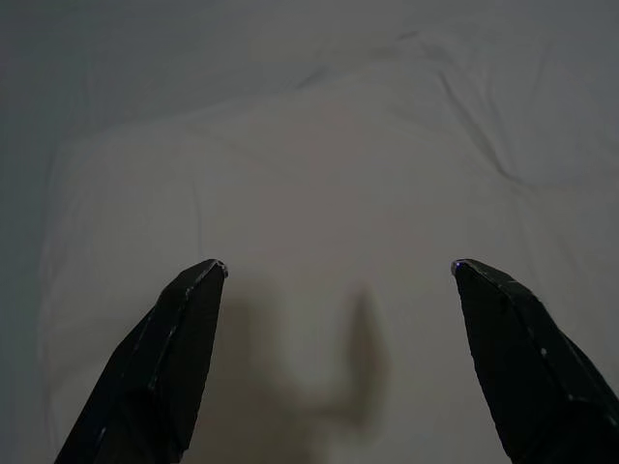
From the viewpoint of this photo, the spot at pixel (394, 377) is 6.9 in away.
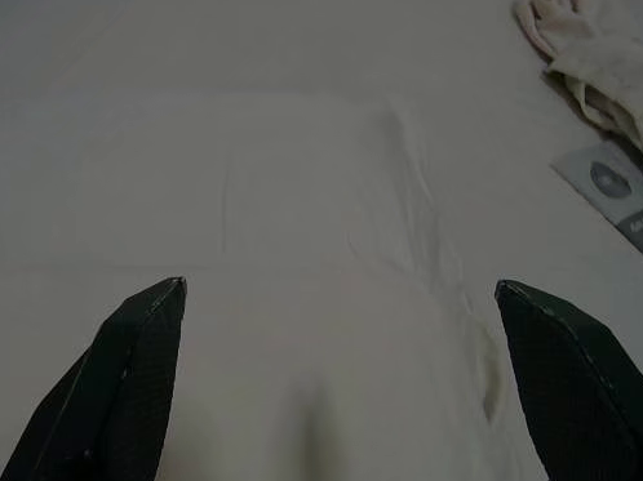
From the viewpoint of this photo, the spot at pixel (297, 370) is 10.9 in away.
